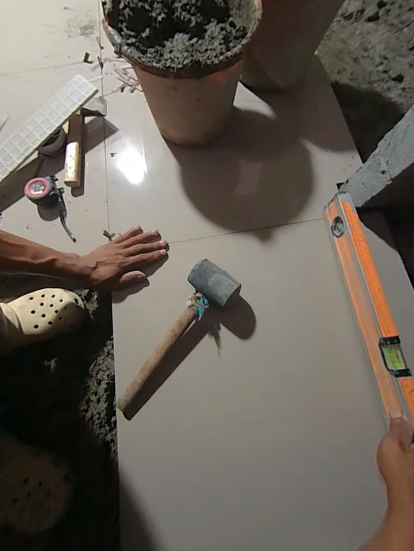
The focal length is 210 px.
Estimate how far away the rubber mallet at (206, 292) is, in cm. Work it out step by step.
Endpoints: (238, 282), (117, 407)
True size ~ 32.9 cm
Apparent size = sqrt((238 - 117)**2 + (407 - 282)**2) = 174 px
Depth = focal length * true size / apparent size = 210 * 32.9 / 174 = 39.7 cm
